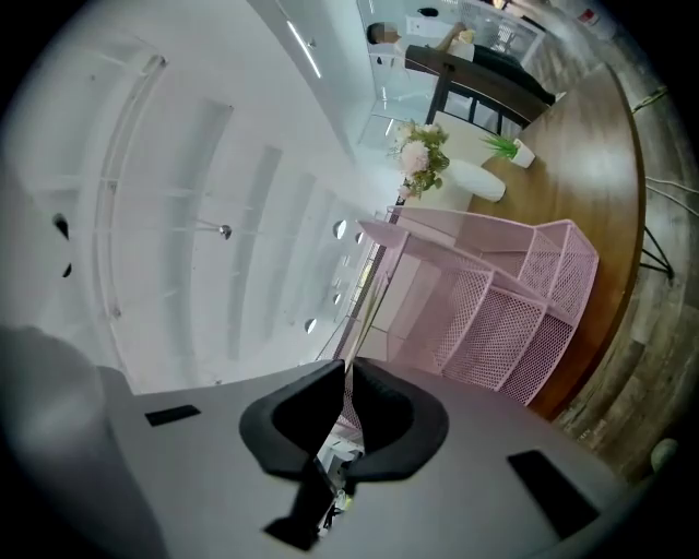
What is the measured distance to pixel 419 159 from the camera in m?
0.310
